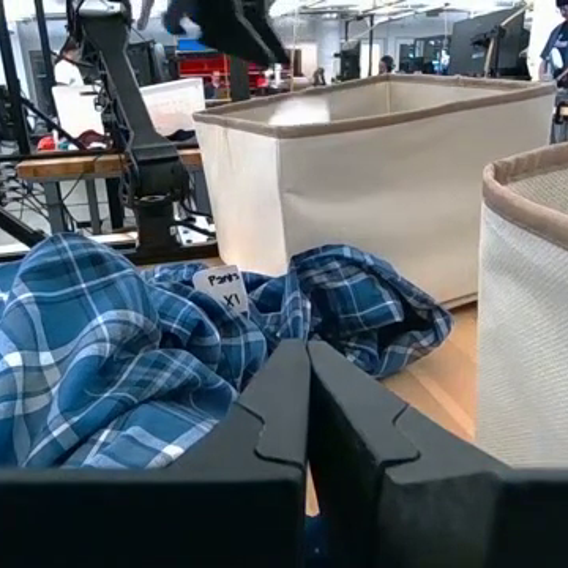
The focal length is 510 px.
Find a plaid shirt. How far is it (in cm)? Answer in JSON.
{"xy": [57, 360], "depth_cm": 21.1}
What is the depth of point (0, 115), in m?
3.093
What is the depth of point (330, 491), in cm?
8.2
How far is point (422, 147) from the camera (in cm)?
46.8
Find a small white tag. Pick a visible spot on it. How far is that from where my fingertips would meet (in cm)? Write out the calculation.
Where the fingertips would meet: at (308, 372), depth: about 10.9 cm
Small white tag: at (218, 283), depth: about 34.6 cm
Forward = object depth - fingertip depth = 34.6 - 10.9 = 23.7 cm
Right of the fingertips: about -3.8 cm
Down from the fingertips: about -2.0 cm
Total distance = sqrt(forward^2 + right^2 + down^2) = sqrt(23.7^2 + (-3.8)^2 + (-2.0)^2) = 24.1 cm
